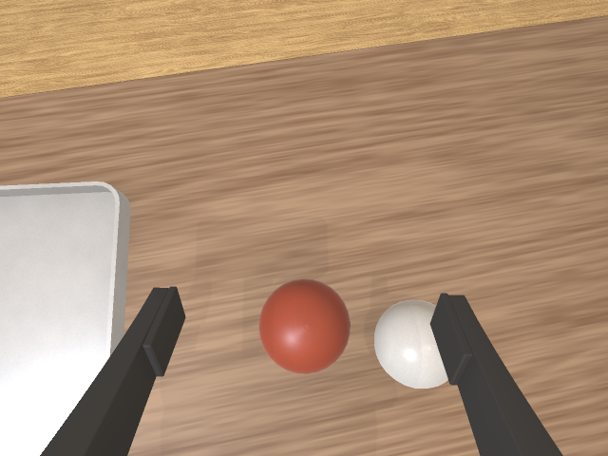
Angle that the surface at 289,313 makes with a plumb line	66 deg
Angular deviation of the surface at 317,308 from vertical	65 deg
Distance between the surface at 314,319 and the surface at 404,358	0.042 m
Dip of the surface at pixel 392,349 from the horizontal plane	51 deg
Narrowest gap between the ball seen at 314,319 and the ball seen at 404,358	0.013 m
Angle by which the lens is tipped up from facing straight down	13 deg
